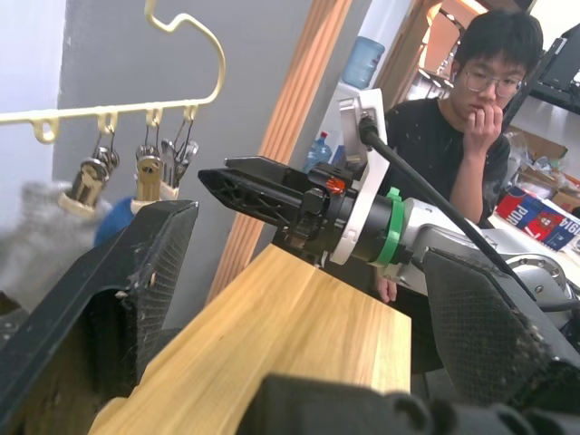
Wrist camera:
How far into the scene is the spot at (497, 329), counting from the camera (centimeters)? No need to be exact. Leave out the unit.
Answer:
7
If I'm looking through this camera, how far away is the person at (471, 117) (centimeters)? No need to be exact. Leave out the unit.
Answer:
80
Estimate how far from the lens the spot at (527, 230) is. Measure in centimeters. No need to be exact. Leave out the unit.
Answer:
118
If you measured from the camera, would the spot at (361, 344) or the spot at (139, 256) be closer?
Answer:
spot at (139, 256)
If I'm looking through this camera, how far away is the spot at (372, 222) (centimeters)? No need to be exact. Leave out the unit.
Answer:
23
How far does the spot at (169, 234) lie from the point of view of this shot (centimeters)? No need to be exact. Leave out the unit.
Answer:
8
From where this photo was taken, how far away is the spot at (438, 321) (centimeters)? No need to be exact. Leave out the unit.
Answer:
9
